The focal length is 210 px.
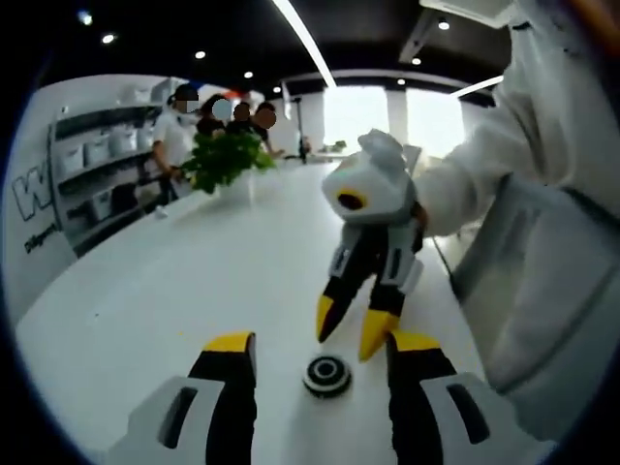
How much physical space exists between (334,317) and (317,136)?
534.3 cm

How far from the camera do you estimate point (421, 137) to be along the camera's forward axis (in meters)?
4.202

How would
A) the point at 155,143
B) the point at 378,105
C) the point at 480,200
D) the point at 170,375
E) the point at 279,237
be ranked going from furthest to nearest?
the point at 378,105, the point at 155,143, the point at 279,237, the point at 480,200, the point at 170,375

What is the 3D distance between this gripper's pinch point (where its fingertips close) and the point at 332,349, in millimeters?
94

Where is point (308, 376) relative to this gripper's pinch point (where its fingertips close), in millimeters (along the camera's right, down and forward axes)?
(-10, 59, 30)

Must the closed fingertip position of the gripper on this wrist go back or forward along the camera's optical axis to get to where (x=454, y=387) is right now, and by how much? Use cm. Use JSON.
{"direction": "back", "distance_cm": 6.9}

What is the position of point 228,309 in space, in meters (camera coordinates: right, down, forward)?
(-0.119, 0.097, 0.248)

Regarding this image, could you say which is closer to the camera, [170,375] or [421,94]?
[170,375]

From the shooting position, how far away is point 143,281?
303 mm

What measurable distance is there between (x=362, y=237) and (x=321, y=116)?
535.5 centimetres

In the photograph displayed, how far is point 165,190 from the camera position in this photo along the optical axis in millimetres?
2037

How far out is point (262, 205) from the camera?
691mm

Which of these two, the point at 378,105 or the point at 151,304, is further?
the point at 378,105

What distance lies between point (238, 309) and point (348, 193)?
203mm

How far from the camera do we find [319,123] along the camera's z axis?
4680mm

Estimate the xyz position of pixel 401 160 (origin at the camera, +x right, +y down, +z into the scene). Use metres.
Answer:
(0.072, -0.066, 0.156)

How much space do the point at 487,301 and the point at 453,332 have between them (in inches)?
2.97

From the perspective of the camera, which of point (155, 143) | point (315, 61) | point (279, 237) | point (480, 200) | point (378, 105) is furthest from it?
point (378, 105)

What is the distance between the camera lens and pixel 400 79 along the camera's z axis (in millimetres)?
3658

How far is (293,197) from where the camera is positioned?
756 millimetres

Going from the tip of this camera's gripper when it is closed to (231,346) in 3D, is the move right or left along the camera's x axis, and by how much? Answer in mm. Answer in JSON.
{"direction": "left", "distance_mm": 45}

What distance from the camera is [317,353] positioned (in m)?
0.187

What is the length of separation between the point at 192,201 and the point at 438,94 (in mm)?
5644

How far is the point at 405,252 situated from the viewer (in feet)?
0.547

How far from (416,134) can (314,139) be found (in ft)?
8.548

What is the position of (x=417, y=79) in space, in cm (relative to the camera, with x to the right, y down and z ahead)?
(249.6, -391.5, 354.2)

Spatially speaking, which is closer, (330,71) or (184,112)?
(184,112)
